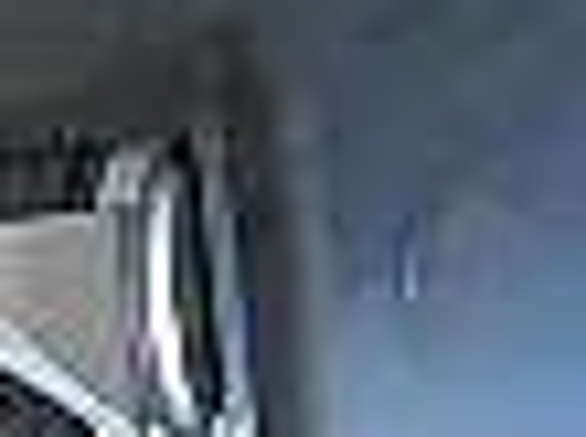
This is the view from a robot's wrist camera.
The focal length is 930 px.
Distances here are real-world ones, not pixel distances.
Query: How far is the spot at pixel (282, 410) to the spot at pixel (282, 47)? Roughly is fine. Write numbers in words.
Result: one hundred fifty millimetres
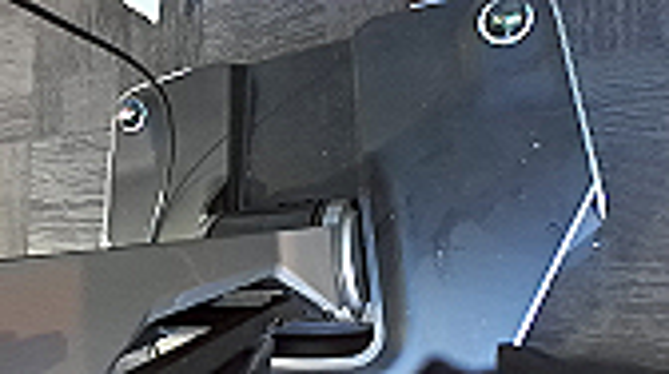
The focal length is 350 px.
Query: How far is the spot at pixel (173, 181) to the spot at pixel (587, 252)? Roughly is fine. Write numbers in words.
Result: six hundred seventy-seven millimetres
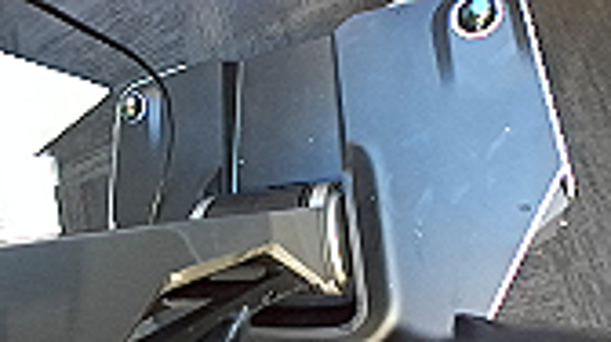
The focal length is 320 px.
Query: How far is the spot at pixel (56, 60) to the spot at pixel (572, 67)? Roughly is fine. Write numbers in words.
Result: one thousand four hundred ten millimetres
